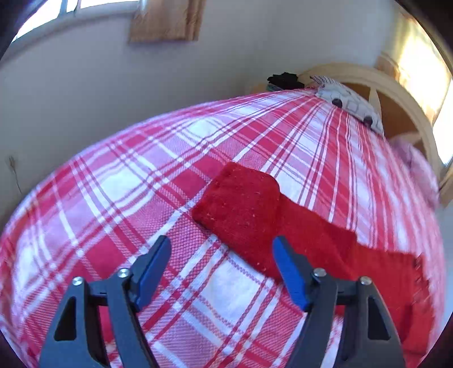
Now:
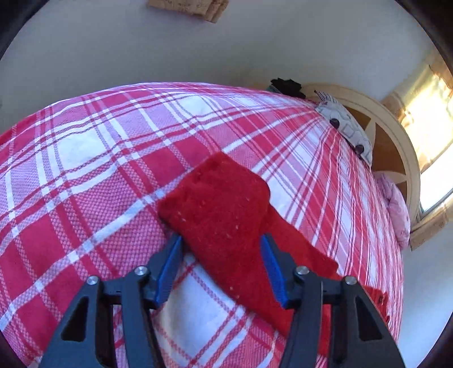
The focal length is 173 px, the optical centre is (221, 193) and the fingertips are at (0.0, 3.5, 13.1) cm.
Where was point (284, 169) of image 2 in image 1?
[291, 161]
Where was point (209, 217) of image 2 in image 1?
[231, 213]
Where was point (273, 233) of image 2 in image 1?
[287, 217]
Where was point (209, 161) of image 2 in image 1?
[223, 172]
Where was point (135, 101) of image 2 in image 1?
[152, 137]
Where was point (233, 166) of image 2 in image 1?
[243, 171]
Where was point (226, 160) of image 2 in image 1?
[236, 167]
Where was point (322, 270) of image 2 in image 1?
[342, 241]
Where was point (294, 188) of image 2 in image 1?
[303, 176]
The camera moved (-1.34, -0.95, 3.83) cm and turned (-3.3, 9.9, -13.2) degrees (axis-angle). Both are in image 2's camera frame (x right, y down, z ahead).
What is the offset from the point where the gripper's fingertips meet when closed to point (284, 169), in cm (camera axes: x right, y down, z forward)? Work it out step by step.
Same point in image 1: (291, 161)
Lens distortion: too large to triangulate
Depth by eye ~ 23.1 cm
Right of the camera ~ 8.9 cm
Down from the camera ~ -3.3 cm
Offset = (right, down, depth) - fingertips = (8.9, -3.3, 23.1) - (0.0, 3.5, 13.1) = (8.9, -6.8, 10.0) cm
Is that point where the fingertips would close? no
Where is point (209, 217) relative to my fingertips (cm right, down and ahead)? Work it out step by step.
Same point in image 1: (231, 213)
Lens distortion: small
Corrected for the turn = (231, 213) rotated by (3.3, -9.9, 13.2) degrees = (198, 201)
Parallax in y = 201 - 217 = -16 px
Pixels from centre = 201 - 193 = 8 px
Depth = (focal length * move down - pixels from centre * move ahead) / parallax = (173 * (-0.95) - 8 * 3.83) / (-16) = (-164.35 - 30.64) / (-16) = -194.99 / (-16) = 12.2 cm
Right of the camera = (x - centre x) * depth / focal length = (209 - 221) * 12.2 / 173 = -0.8 cm
Down from the camera = (y - centre y) * depth / focal length = (217 - 193) * 12.2 / 173 = 1.7 cm
Offset = (right, down, depth) - fingertips = (-0.8, 1.7, 12.2) - (0.0, 3.5, 13.1) = (-0.8, -1.8, -0.9) cm
Is that point where the fingertips would close? no
